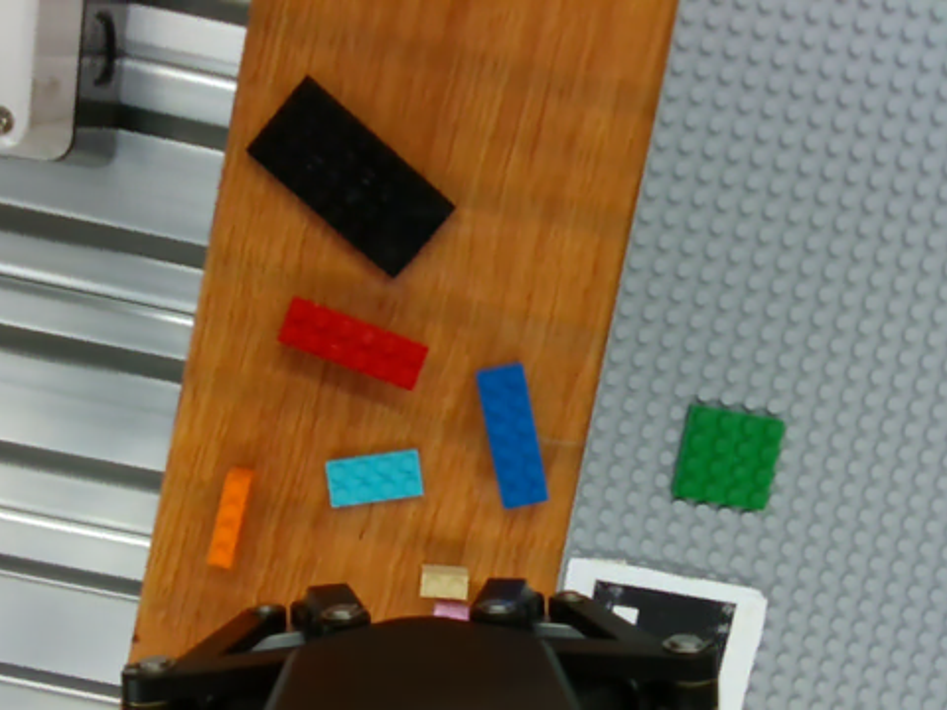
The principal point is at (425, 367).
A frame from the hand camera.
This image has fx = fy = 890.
Question: What is the position of the grey baseplate in centimetres, measured from the camera along the axes x right, y down, z forward?
Answer: (13.7, -2.0, 30.1)

